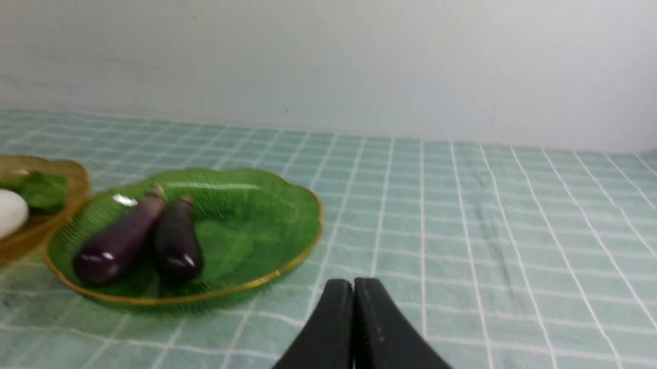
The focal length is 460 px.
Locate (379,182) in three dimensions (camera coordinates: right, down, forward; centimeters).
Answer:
(5.5, -1.4, 62.6)

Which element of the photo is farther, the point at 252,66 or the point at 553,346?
the point at 252,66

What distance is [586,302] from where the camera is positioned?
0.412 meters

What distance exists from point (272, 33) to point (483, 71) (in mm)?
337

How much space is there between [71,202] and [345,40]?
1.478 ft

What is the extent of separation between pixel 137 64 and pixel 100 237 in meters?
0.499

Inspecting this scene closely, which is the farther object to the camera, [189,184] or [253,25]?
[253,25]

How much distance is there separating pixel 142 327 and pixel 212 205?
0.630 feet

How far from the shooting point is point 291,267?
1.295ft

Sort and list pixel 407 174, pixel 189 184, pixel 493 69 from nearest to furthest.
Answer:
pixel 189 184 < pixel 407 174 < pixel 493 69

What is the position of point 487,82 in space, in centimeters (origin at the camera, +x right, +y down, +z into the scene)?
(23.2, -17.2, 72.8)

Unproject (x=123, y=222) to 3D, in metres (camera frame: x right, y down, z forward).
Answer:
(-0.202, 0.028, 0.438)

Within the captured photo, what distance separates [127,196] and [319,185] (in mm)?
230

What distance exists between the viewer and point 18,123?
80.0cm

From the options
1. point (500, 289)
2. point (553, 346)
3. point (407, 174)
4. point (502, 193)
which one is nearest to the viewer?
point (553, 346)

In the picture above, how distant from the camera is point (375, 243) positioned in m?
0.489

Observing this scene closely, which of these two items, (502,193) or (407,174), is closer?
(502,193)

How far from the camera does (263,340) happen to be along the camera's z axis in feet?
1.168

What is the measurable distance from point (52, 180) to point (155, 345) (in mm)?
302

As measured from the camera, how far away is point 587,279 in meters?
0.443

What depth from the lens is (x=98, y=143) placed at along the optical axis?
0.731m

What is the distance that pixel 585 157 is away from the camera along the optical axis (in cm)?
72.7

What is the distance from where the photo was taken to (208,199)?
537 millimetres
